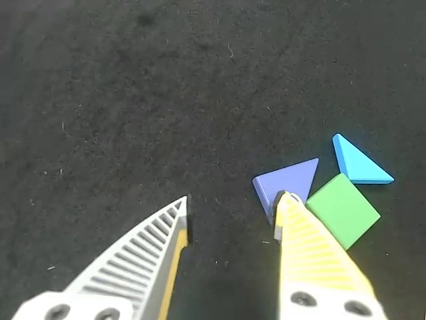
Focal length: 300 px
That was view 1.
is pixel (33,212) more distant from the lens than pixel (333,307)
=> yes
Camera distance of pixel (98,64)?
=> Roughly 0.206 meters.
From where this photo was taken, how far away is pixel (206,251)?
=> About 0.170 meters from the camera.
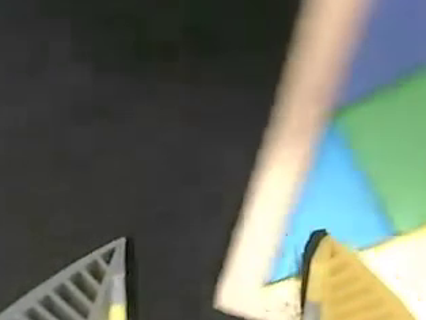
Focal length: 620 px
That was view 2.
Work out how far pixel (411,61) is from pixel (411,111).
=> Around 0.012 meters, point to point.
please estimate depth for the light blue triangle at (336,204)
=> It's 0.152 meters away.
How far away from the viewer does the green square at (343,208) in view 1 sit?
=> The green square at (343,208) in view 1 sits about 0.184 meters away.
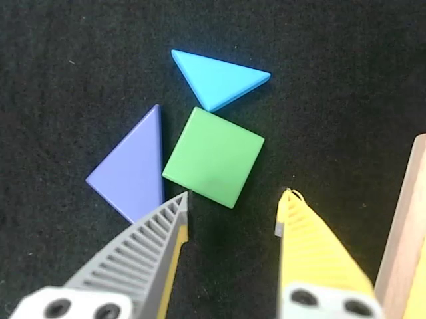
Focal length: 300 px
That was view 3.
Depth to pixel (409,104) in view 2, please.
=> That's 0.142 meters.
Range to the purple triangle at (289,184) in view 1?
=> 0.184 meters.
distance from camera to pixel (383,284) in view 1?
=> Around 0.179 meters.
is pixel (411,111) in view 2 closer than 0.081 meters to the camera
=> no
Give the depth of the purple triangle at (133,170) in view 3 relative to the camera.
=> The depth is 0.132 meters.
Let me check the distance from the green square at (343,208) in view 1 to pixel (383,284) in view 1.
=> I get 0.050 meters.
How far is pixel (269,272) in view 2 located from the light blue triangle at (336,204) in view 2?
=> approx 0.025 meters
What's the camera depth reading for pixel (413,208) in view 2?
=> The depth is 0.151 meters.
